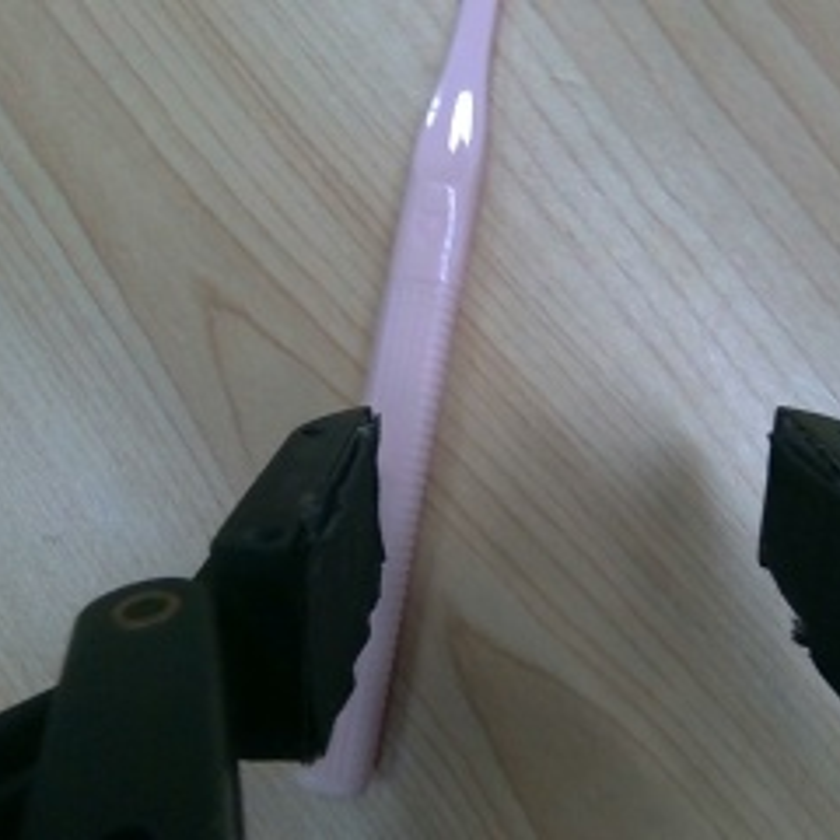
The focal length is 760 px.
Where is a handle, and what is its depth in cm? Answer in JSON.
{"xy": [421, 299], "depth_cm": 12.4}
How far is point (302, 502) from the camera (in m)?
0.074
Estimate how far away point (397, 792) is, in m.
0.130
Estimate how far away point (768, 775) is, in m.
0.128
